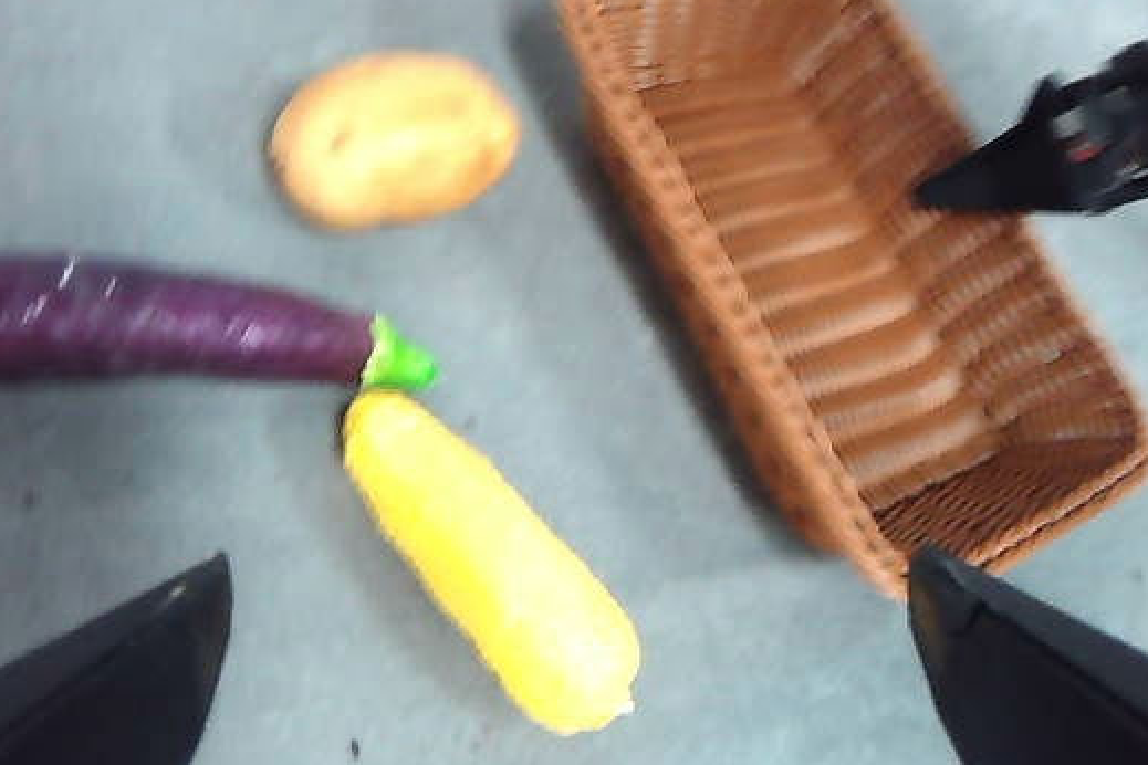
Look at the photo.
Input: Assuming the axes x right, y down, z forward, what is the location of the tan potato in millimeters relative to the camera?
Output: (-64, -89, 363)
